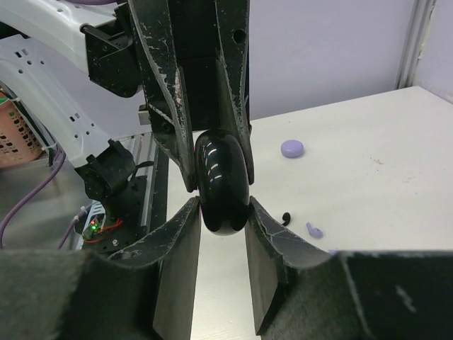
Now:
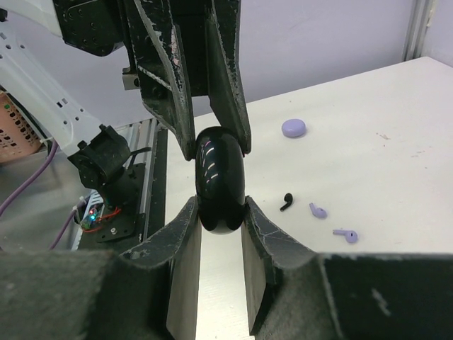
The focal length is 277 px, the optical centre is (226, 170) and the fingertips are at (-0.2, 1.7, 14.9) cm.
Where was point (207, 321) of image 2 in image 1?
[206, 335]
